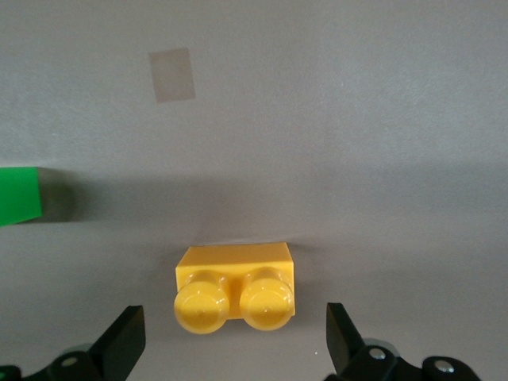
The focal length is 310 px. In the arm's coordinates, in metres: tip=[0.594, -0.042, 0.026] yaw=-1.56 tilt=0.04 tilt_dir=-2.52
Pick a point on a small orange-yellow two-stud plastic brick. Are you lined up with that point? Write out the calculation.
Small orange-yellow two-stud plastic brick: pixel (236, 287)
Where the gripper would land: (237, 310)
Gap right in the image ≈ 0.000 m
Gap up in the image ≈ 0.014 m
Image right, in the arm's axes = (cos(yaw), sin(yaw)) = (cos(-1.56), sin(-1.56)) = (0.011, -1.000)
Image up, in the arm's axes = (-sin(yaw), cos(yaw)) = (1.000, 0.011)
Move = gap right × image right + gap up × image up = 0.000 × (0.011, -1.000) + 0.014 × (1.000, 0.011) = (0.014, 0.000) m
Target = tip + move = (0.594, -0.042) + (0.014, 0.000) = (0.608, -0.042) m
Length of the move = √(0.014² + 0.000²) = 0.014 m
Lined up (within 0.02 m)? 0.014 < 0.02, so yes
